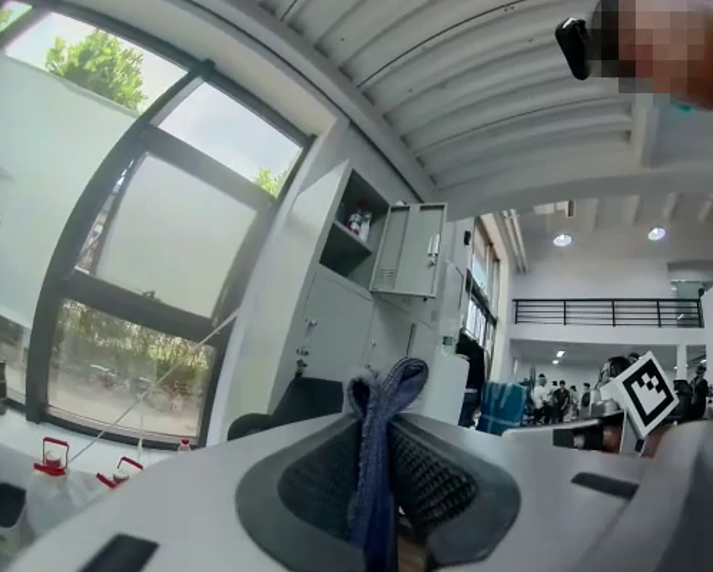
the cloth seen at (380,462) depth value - 3 in
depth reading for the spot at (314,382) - 23 in
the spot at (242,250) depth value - 49 in
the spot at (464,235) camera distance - 115 in
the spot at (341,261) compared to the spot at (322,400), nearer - the spot at (322,400)
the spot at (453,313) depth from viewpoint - 56 in
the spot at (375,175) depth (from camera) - 66 in
